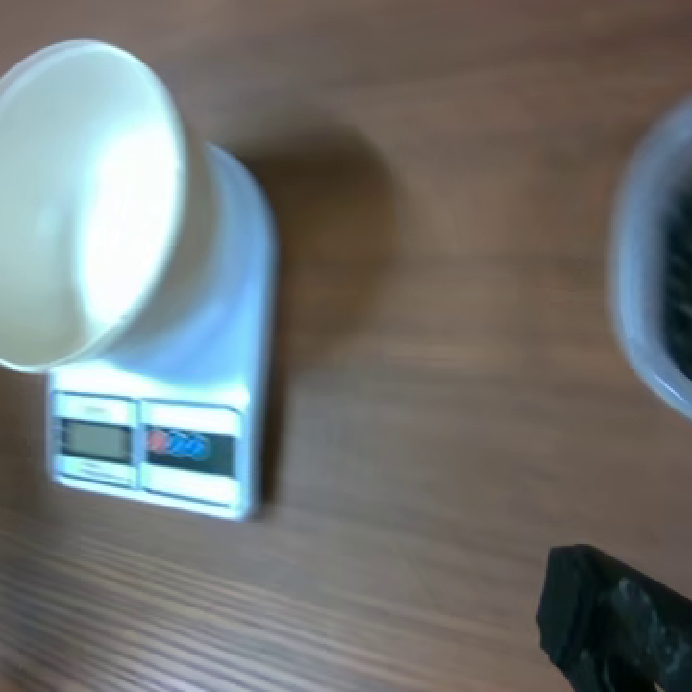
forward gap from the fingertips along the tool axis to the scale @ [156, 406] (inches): 9.7
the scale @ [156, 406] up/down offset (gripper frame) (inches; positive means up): -4.5
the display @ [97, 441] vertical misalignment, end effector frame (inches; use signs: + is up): -5.8
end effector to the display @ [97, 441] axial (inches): 10.2
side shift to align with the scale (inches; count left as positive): 2.4
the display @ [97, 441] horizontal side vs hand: left
